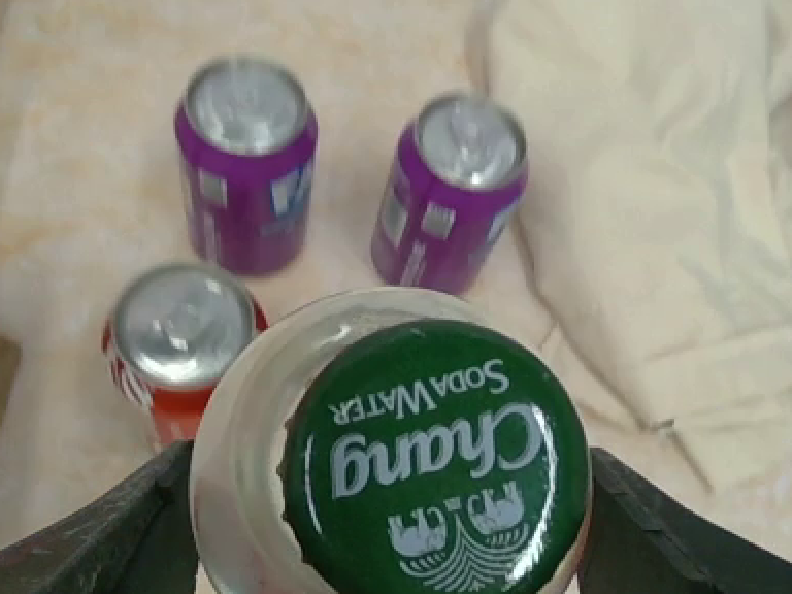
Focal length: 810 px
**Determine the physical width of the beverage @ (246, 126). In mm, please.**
Approx. 58 mm

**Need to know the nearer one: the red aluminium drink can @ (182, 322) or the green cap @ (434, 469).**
The green cap

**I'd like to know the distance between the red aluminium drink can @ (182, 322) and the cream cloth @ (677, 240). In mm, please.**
Approx. 287 mm

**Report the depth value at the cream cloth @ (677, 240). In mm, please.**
Approx. 461 mm

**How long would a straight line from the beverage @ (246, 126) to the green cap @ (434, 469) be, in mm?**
Approx. 277 mm

